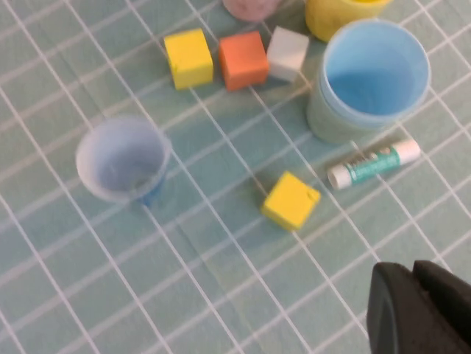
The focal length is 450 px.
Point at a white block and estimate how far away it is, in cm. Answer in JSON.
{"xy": [288, 52], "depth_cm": 40.2}
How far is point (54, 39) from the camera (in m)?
0.420
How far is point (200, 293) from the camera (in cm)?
38.0
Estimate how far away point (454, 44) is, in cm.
45.2
